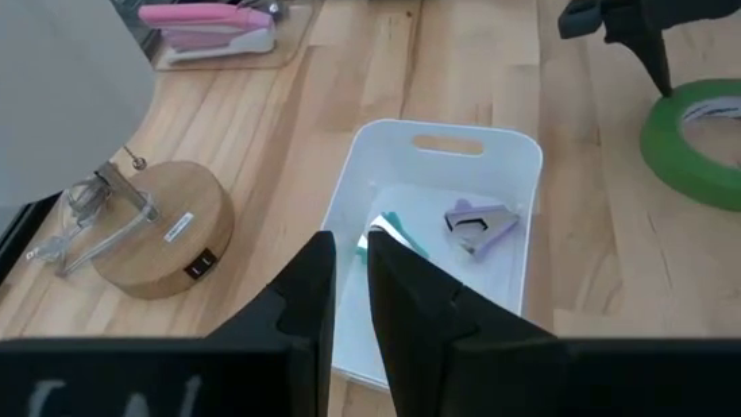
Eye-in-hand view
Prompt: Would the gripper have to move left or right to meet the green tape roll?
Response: Right.

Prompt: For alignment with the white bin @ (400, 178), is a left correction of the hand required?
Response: Nope.

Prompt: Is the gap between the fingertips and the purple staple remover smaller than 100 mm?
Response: Nope.

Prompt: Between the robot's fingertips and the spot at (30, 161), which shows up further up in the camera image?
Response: The spot at (30, 161).

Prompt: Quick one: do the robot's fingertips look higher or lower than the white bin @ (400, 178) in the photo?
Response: Lower.

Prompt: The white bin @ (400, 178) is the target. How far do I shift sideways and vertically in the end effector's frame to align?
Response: Right: 69 mm / down: 83 mm.

